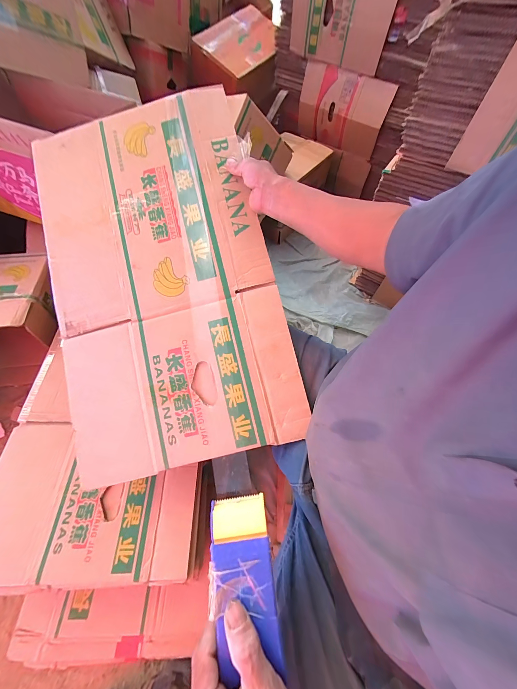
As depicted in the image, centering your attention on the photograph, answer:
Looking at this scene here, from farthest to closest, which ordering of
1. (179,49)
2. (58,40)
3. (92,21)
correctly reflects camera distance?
1. (179,49)
2. (92,21)
3. (58,40)

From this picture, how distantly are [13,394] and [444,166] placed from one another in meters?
1.417

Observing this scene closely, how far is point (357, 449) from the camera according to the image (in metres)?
0.259

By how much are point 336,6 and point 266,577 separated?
195.5 centimetres

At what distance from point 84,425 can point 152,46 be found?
1465mm

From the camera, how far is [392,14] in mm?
1151

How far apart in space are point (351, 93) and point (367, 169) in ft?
1.119

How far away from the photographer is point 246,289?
1.484 feet

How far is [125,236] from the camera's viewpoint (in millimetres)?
478

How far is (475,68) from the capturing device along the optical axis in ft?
2.017

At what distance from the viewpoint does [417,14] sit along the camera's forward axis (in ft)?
3.741

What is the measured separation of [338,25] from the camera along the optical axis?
3.838 ft

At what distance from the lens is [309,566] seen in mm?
342

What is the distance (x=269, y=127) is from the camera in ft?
2.928

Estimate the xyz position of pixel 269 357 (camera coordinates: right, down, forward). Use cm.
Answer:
(1.9, 2.2, 43.5)

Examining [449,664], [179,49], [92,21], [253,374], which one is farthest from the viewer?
[179,49]

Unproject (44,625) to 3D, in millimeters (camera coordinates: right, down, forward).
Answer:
(-423, 557, 507)

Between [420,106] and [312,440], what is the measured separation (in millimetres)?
919

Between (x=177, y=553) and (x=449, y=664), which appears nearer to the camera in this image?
(x=449, y=664)

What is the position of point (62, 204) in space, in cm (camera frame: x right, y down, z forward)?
(-38.3, -27.5, 50.3)

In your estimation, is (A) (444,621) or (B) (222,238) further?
(B) (222,238)

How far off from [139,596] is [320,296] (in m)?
1.066

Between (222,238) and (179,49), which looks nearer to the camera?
(222,238)
